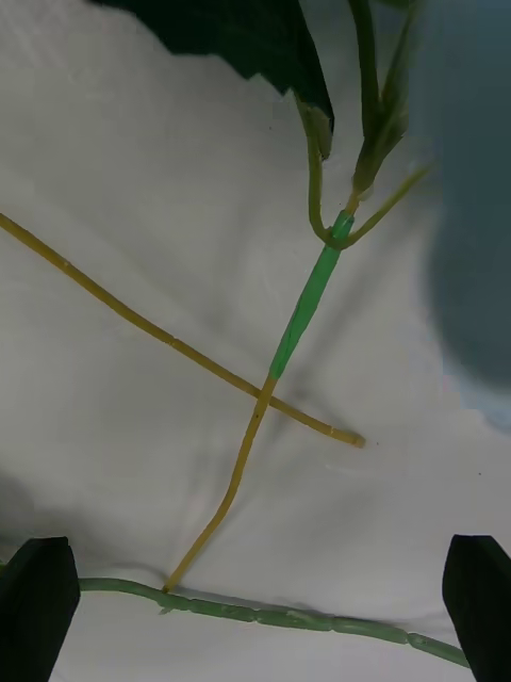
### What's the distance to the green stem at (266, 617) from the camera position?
Roughly 185mm from the viewpoint.

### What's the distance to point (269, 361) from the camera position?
Roughly 130mm from the viewpoint.

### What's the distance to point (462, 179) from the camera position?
Roughly 103mm from the viewpoint.

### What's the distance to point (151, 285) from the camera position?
Roughly 122mm from the viewpoint.

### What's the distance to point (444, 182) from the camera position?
Roughly 104mm from the viewpoint.

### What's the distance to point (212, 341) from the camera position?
Roughly 129mm from the viewpoint.

